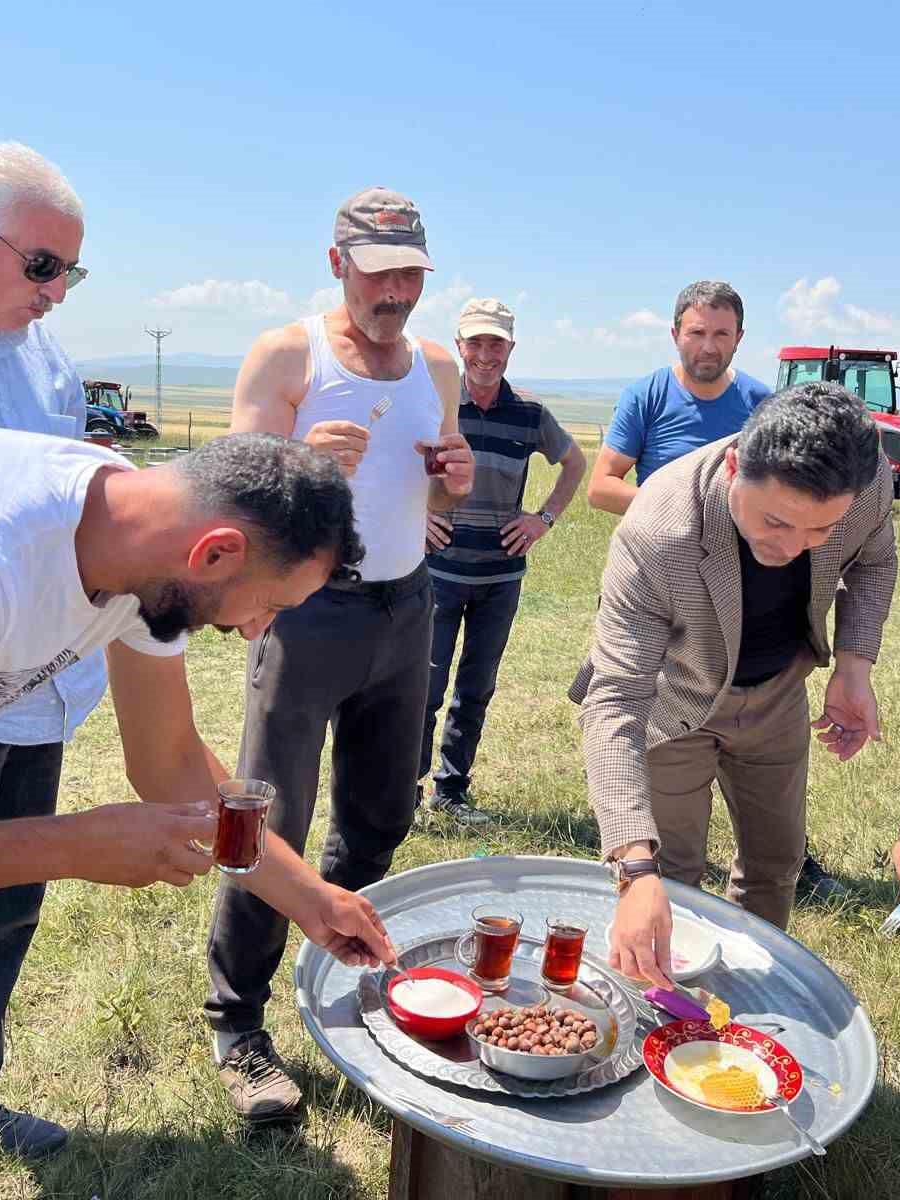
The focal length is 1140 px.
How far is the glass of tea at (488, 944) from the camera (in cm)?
225.0
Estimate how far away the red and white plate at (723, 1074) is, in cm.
206.8
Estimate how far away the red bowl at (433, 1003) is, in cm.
206.2
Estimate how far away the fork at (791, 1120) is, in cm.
190.8
